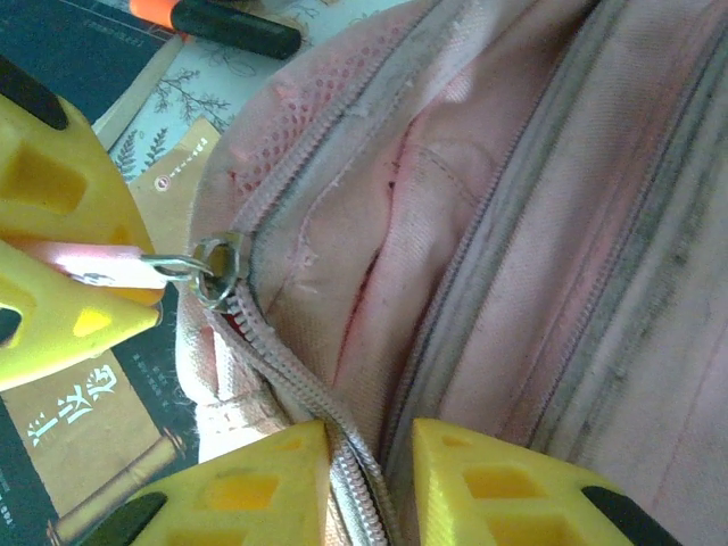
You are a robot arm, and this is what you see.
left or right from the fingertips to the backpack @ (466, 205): Right.
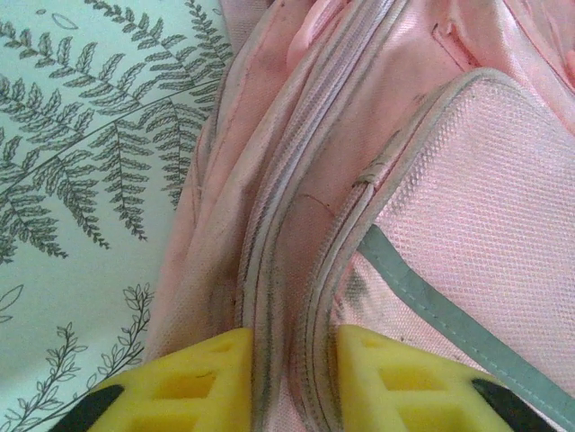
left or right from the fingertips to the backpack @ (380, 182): Right.
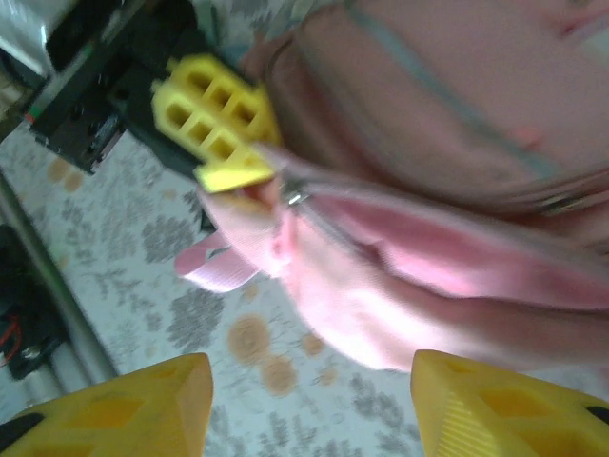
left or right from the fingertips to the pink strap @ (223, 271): Left.
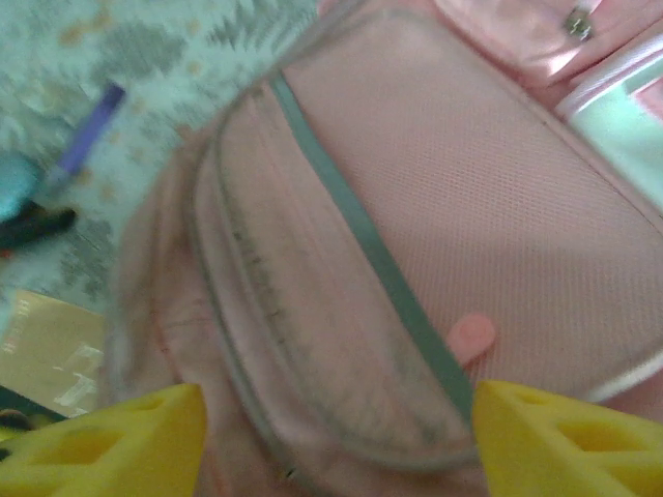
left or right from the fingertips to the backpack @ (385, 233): Right.
